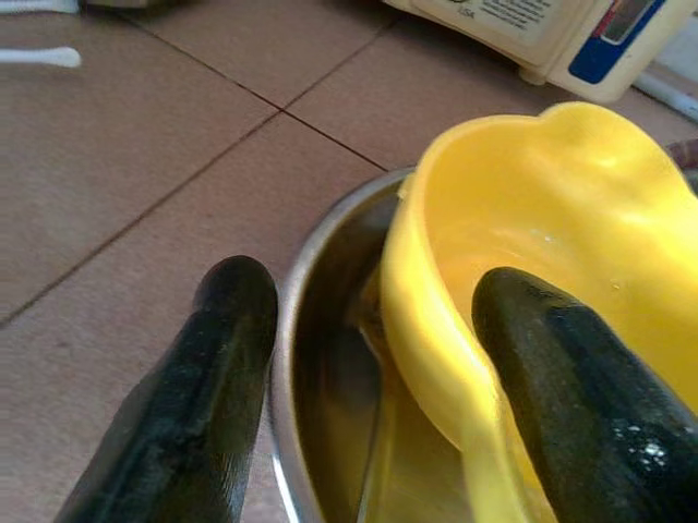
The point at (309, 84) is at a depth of 0.216 m.
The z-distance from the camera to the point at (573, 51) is 0.218 m.
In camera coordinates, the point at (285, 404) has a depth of 0.109 m.
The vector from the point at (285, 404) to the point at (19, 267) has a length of 0.093 m.
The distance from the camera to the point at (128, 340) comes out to 0.128 m.
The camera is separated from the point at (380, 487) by 0.115 m.
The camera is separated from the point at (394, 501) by 0.114 m.
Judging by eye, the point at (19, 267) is 0.132 m from the camera.
